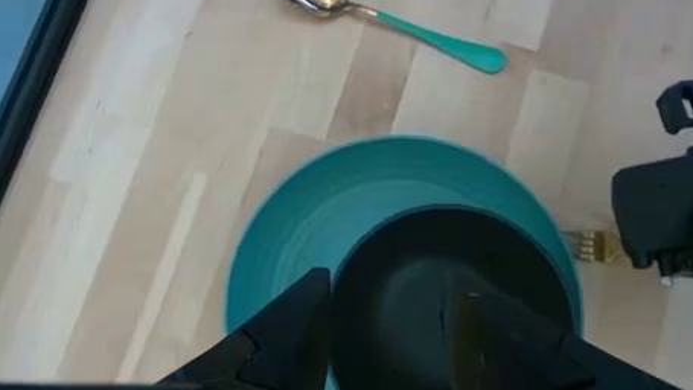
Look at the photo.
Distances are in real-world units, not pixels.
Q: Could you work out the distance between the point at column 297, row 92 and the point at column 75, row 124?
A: 192 millimetres.
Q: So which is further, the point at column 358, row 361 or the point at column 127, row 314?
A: The point at column 127, row 314.
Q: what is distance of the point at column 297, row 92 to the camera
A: 411 millimetres.
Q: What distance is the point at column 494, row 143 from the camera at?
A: 391 millimetres.
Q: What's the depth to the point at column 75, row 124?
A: 417 millimetres.
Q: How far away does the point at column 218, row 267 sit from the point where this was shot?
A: 387 millimetres.
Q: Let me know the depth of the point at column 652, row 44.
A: 399 millimetres.
